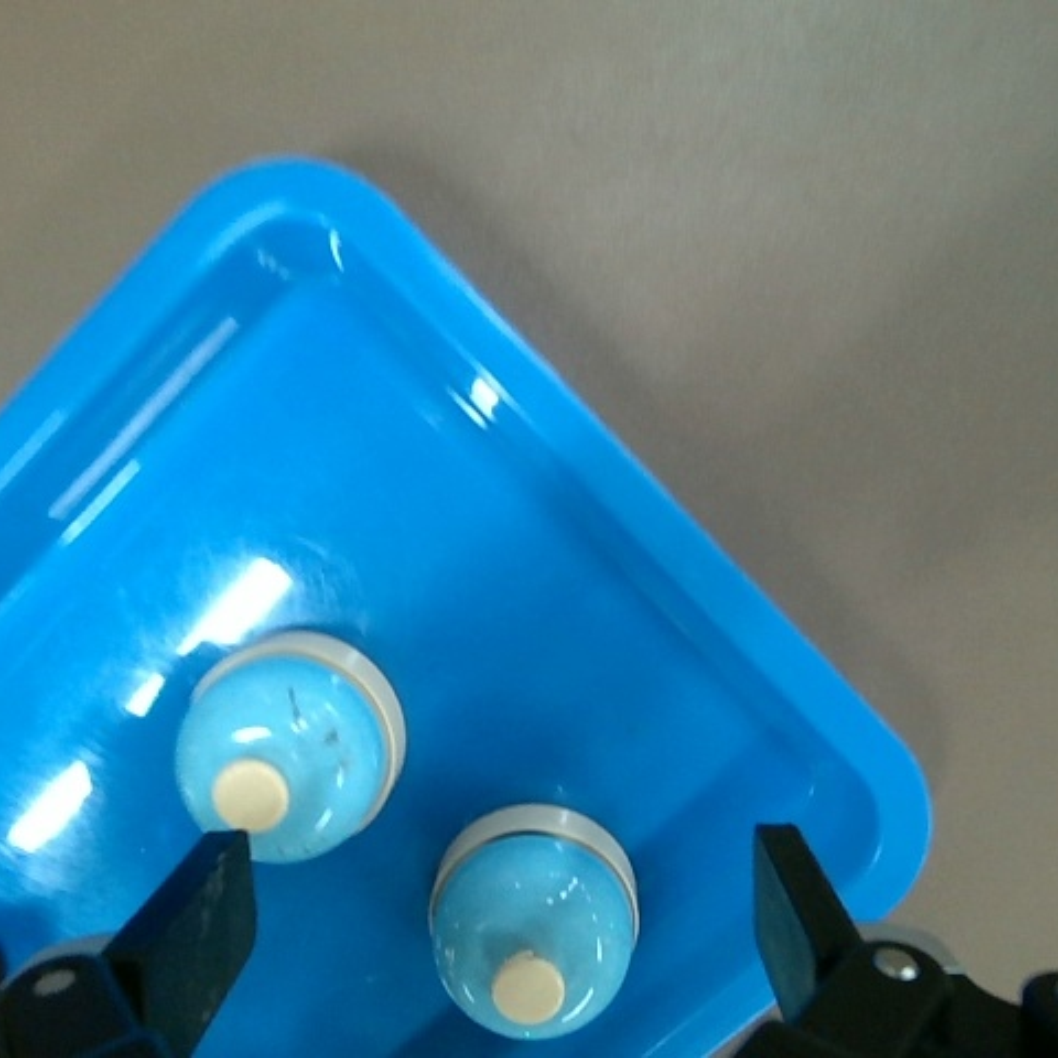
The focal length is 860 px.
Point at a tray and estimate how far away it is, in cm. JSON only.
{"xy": [292, 430], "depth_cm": 25.0}
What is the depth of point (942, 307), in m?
0.24
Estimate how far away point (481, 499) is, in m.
0.25
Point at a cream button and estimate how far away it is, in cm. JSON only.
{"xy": [252, 792], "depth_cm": 22.3}
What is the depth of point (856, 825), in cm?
24.1
